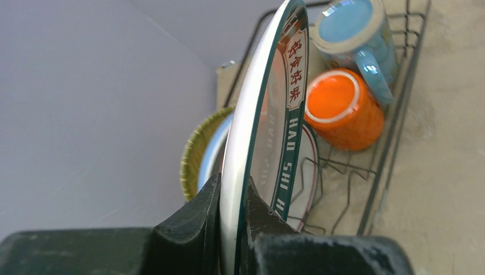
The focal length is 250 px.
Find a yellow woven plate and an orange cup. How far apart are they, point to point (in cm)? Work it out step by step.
Yellow woven plate: at (196, 145), depth ≈ 33.3 cm
Orange cup: at (344, 114), depth ≈ 28.7 cm
Gap in the image plane ≈ 18.6 cm
Depth gap = 33.3 - 28.7 = 4.6 cm
Straight-line distance = sqrt(gap in the image plane^2 + depth gap^2) = sqrt(18.6^2 + 4.6^2) = 19.2 cm
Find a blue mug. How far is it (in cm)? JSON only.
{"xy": [352, 39], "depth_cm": 28.1}
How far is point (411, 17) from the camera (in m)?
0.392
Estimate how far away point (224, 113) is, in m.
0.352
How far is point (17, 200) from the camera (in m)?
0.286
